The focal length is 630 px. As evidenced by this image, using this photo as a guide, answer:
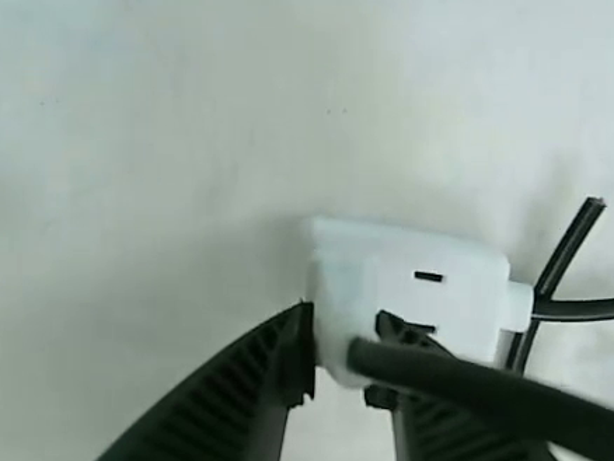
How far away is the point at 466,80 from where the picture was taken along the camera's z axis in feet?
0.497

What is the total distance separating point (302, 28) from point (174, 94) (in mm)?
35

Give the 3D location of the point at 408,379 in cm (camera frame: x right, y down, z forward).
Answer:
(1.6, 2.4, 9.9)

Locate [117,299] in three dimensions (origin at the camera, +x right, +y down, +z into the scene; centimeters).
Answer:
(-4.8, 1.8, 16.6)

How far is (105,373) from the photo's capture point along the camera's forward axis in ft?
0.551

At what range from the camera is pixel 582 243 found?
150mm

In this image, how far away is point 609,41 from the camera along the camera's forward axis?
0.481 feet

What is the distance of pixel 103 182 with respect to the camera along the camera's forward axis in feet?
0.538

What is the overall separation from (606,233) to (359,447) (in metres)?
0.083

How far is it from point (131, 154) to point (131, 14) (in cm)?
3.3

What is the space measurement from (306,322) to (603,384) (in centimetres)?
7.8

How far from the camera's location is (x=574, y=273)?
151 mm

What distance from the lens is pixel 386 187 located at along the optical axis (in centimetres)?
15.6

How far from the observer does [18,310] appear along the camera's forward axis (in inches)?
6.66

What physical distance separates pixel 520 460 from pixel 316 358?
0.195 ft

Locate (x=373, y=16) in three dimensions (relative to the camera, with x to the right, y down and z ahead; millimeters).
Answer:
(16, -51, 153)

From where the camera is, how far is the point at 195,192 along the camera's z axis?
161mm
